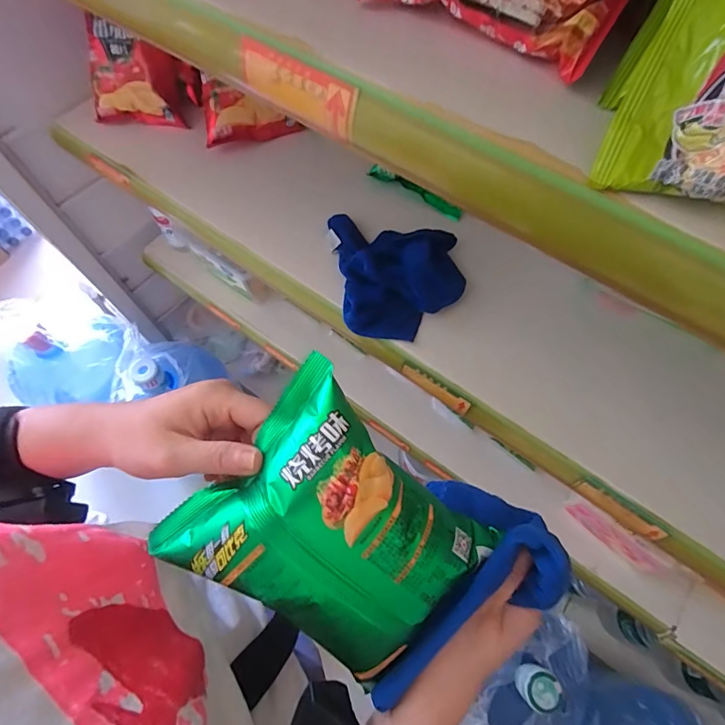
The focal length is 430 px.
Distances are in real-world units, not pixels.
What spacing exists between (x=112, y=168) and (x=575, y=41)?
59.1 centimetres

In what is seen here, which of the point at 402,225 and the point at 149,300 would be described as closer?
the point at 402,225

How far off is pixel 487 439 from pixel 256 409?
56.1 cm

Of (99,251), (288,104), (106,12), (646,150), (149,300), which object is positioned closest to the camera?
(646,150)

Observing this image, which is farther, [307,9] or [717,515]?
[717,515]

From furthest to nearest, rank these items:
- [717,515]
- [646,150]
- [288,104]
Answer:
[717,515], [288,104], [646,150]

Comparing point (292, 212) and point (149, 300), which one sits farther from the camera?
point (149, 300)

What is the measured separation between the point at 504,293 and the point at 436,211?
0.150 meters

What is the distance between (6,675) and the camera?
0.169 meters

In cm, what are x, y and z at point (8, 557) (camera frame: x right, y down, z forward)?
(-16.2, 8.9, 19.9)

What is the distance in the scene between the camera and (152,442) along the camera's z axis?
243mm

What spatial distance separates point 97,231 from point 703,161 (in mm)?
909

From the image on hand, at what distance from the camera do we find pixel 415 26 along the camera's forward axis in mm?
287

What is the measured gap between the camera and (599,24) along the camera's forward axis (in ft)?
0.779

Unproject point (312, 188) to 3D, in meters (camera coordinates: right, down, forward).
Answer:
(-0.072, -0.251, 0.627)

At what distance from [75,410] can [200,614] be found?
0.150m

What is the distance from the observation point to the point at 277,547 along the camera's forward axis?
0.217m

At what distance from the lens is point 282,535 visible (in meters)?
0.217

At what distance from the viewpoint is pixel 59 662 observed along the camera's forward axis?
0.187m

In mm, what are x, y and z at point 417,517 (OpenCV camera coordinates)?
(30, 85, 237)

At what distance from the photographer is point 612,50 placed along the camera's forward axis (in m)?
0.254

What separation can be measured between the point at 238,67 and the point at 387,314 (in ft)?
0.901

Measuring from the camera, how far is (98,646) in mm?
207
